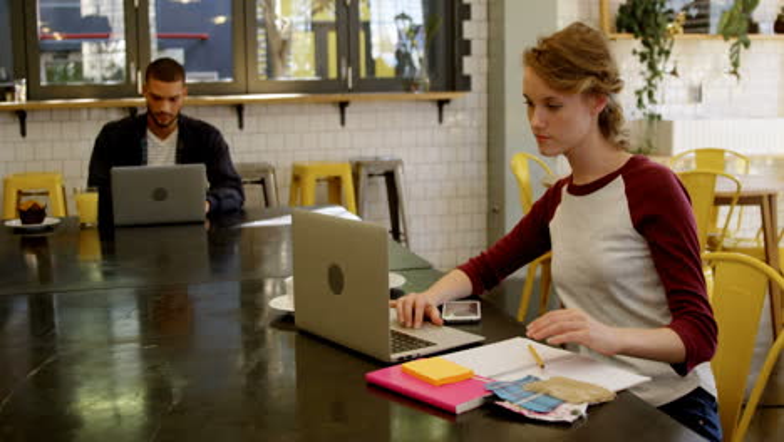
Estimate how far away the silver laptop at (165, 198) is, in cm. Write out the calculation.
Edge pixels: (111, 195), (207, 191)
Real span parallel to the image plane ~ 34.6 cm
Span in pixels = sqrt((207 - 111)**2 + (195 - 191)**2) = 96 px
Focal length ~ 950 px
Distance from the camera = focal length * real span / span in pixels = 950 * 34.6 / 96 = 342.4 cm
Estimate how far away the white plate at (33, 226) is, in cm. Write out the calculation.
Edge pixels: (4, 225), (60, 222)
Real span parallel to the image plane ~ 20.8 cm
Span in pixels = sqrt((60 - 4)**2 + (225 - 222)**2) = 56 px
Distance from the camera = focal length * real span / span in pixels = 950 * 20.8 / 56 = 352.9 cm
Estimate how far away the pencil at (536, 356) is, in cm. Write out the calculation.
Edge pixels: (529, 344), (543, 368)
Real span parallel to the image plane ~ 4.8 cm
Span in pixels = sqrt((543 - 529)**2 + (368 - 344)**2) = 28 px
Distance from the camera = focal length * real span / span in pixels = 950 * 4.8 / 28 = 162.9 cm
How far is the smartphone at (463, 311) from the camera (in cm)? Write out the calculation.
Edge pixels: (441, 312), (481, 311)
Real span parallel to the image plane ~ 8.4 cm
Span in pixels = sqrt((481 - 441)**2 + (312 - 311)**2) = 40 px
Distance from the camera = focal length * real span / span in pixels = 950 * 8.4 / 40 = 199.5 cm
